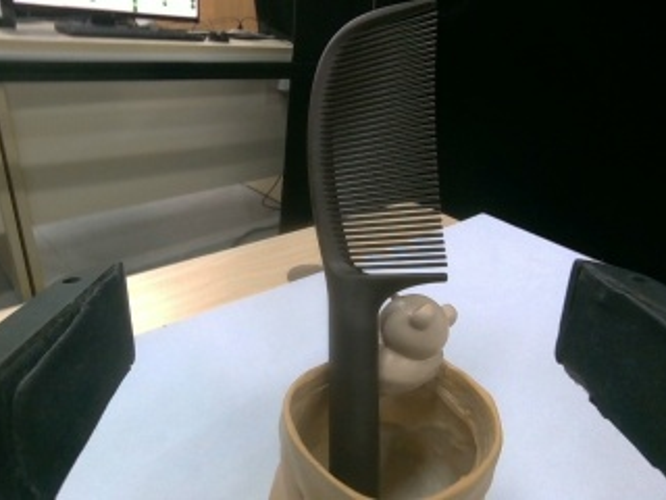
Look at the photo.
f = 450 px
Question: Of pixel (198, 428) and pixel (344, 128), which sits deeper in the scene? Answer in a sentence.
Answer: It would be pixel (198, 428).

Question: Depth to pixel (483, 244), please. Roughly is fine. Answer in a sentence.
Answer: It's 469 mm away.

Question: please estimate depth for pixel (269, 438)
Roughly is fine. Answer in a sentence.
Answer: I'd estimate 226 mm.

